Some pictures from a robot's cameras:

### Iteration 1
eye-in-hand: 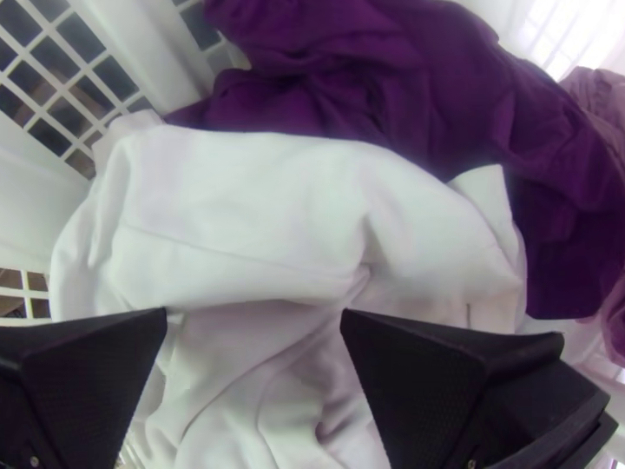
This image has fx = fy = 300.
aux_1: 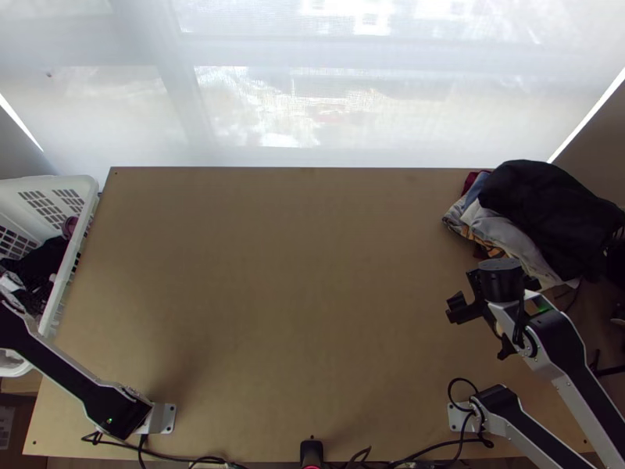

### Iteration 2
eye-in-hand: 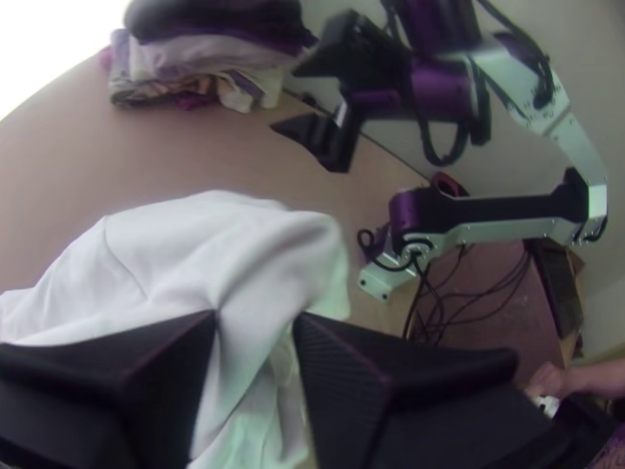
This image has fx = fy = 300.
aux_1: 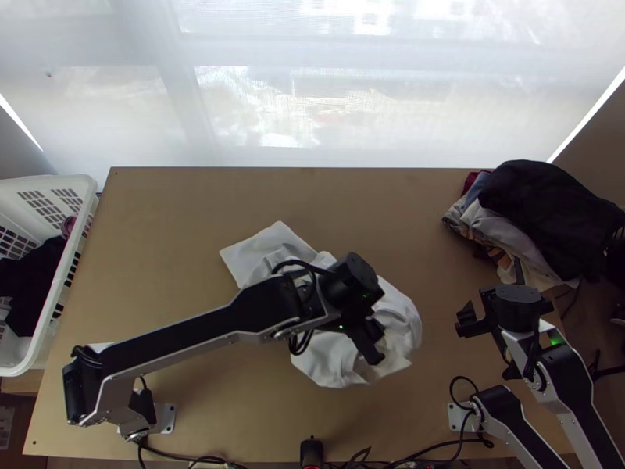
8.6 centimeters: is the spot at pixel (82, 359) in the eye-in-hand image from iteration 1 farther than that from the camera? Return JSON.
{"estimate": false}
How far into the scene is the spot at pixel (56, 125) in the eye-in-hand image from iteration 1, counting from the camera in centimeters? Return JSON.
{"estimate_cm": 13.5}
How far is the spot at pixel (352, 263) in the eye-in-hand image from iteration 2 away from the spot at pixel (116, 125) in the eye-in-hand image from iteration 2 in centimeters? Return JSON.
{"estimate_cm": 40.8}
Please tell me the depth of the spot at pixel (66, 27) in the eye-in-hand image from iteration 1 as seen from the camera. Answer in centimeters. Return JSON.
{"estimate_cm": 9.3}
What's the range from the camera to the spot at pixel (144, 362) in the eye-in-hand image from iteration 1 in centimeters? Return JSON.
{"estimate_cm": 8.0}
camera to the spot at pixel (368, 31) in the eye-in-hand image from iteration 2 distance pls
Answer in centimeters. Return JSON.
{"estimate_cm": 17.4}
